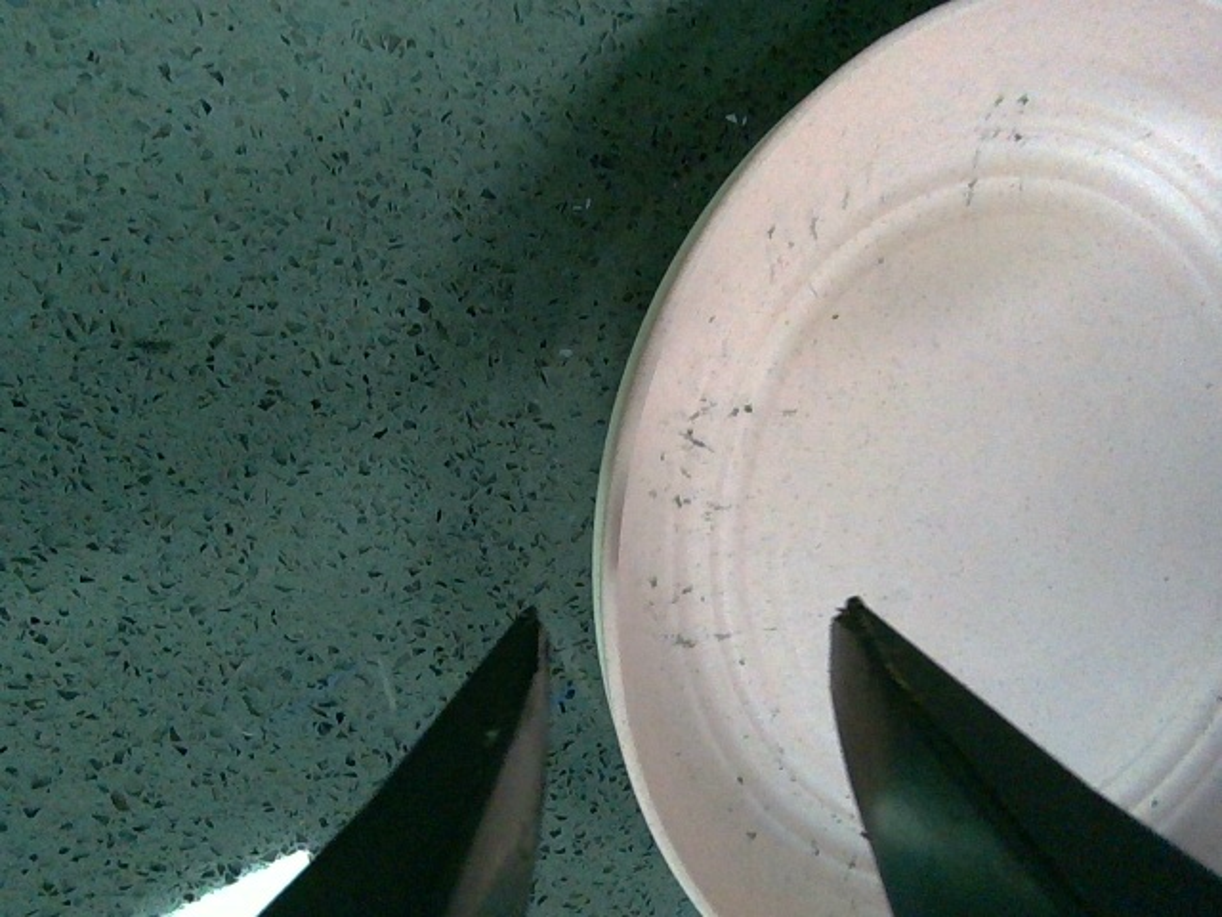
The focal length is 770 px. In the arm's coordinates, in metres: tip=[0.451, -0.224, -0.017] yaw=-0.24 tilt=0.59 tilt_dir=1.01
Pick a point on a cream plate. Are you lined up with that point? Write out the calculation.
Cream plate: pixel (923, 383)
Going straight down, the gripper lands at: (612, 592)
Offset right in the image ≈ 0.076 m
Offset up in the image ≈ 0.045 m
Image right, in the arm's axes = (cos(yaw), sin(yaw)) = (cos(-0.24), sin(-0.24)) = (0.971, -0.238)
Image up, in the arm's axes = (-sin(yaw), cos(yaw)) = (0.238, 0.971)
Move = offset right × image right + offset up × image up = 0.076 × (0.971, -0.238) + 0.045 × (0.238, 0.971) = (0.085, 0.026) m
Target = tip + move = (0.451, -0.224) + (0.085, 0.026) = (0.536, -0.198) m
Distance to move = √(0.085² + 0.026²) = 0.089 m
Lined up (within 0.02 m)? 0.089 ≥ 0.02, so no
